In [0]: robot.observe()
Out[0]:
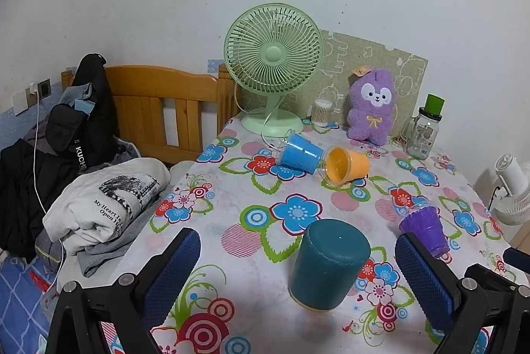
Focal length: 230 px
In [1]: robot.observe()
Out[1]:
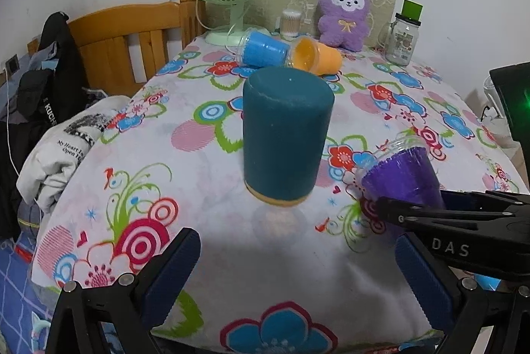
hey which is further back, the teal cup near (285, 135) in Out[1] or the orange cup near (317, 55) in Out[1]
orange cup
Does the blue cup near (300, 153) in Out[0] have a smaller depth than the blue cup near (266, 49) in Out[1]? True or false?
false
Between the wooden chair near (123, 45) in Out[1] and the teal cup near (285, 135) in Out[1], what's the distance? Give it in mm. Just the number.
804
